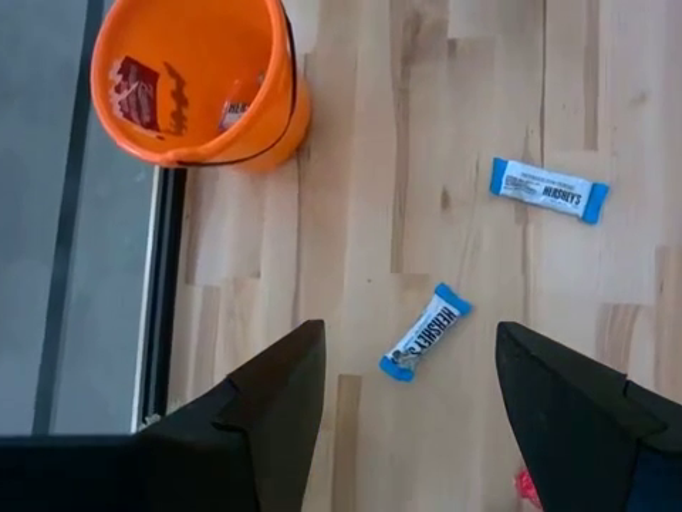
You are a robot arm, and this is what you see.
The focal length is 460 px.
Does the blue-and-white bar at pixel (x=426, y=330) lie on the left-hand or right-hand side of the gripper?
Right
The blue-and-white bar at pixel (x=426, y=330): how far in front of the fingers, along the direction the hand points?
25.4 centimetres
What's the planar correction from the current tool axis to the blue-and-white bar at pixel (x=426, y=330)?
Right by 3.7 centimetres, then down by 13.6 centimetres
